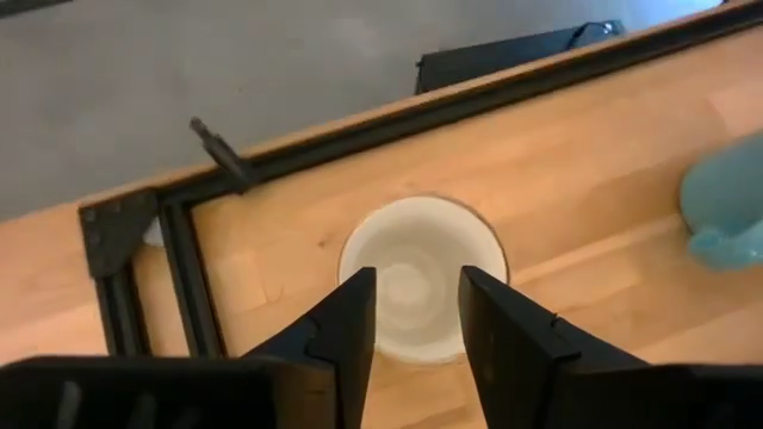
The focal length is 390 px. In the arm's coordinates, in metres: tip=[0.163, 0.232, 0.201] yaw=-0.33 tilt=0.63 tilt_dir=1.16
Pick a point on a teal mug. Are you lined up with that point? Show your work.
Teal mug: pixel (721, 186)
Going straight down, the gripper lands at: (394, 306)
Gap right in the image ≈ 0.267 m
Gap up in the image ≈ 0.096 m
Image right, in the arm's axes = (cos(yaw), sin(yaw)) = (cos(-0.33), sin(-0.33)) = (0.946, -0.324)
Image up, in the arm's axes = (-sin(yaw), cos(yaw)) = (0.324, 0.946)
Move = gap right · image right + gap up · image up = 0.267 · (0.946, -0.324) + 0.096 · (0.324, 0.946) = (0.284, 0.004) m
Goal = tip + move = (0.163, 0.232) + (0.284, 0.004) = (0.447, 0.236) m
Length of the move = √(0.284² + 0.004²) = 0.284 m
Lined up (within 0.02 m)? 0.284 ≥ 0.02, so no
